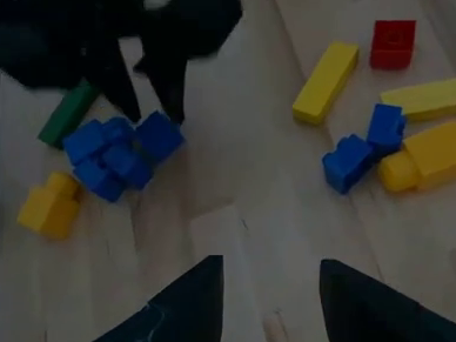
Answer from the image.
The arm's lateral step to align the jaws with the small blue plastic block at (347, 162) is 0.065 metres to the right.
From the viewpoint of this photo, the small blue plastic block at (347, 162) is 0.271 metres away.
